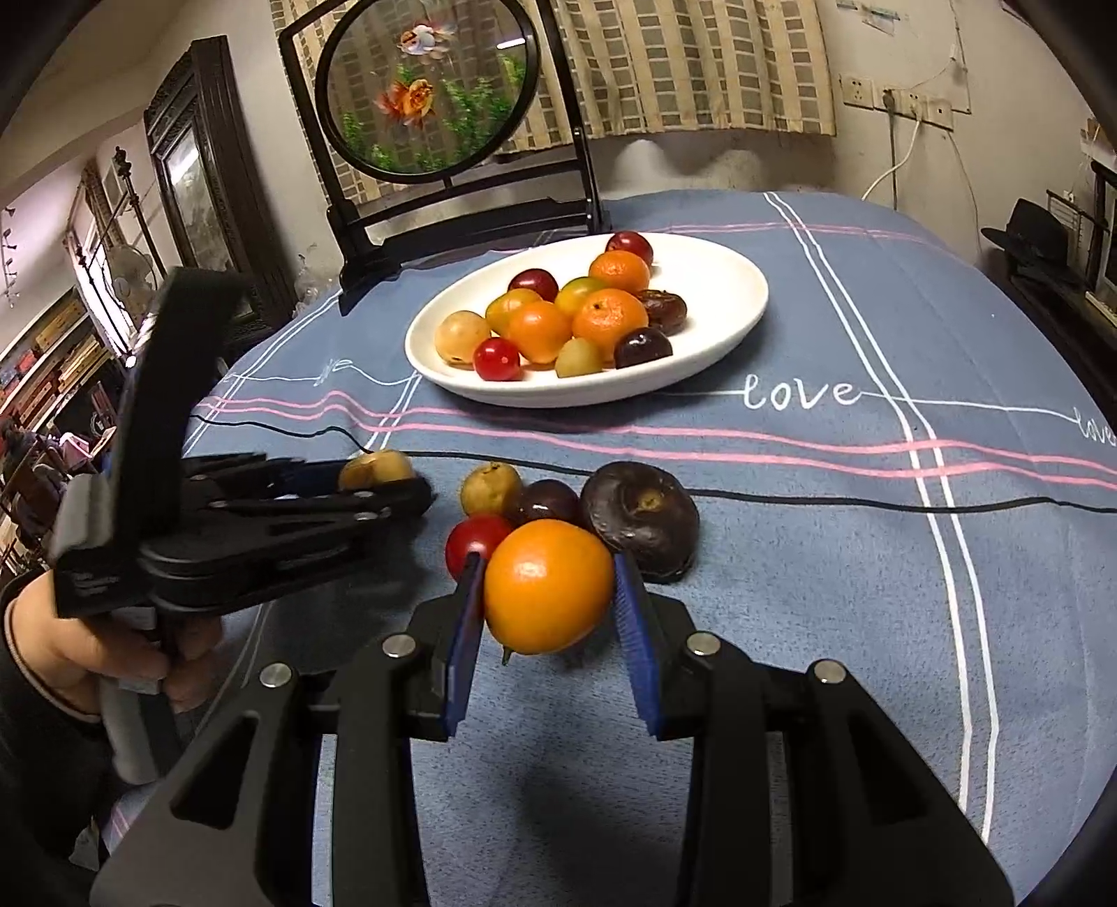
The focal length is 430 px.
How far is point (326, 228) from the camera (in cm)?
122.4
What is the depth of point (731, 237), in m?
0.359
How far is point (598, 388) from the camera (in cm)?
19.4
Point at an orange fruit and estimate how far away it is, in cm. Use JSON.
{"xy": [548, 585], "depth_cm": 10.6}
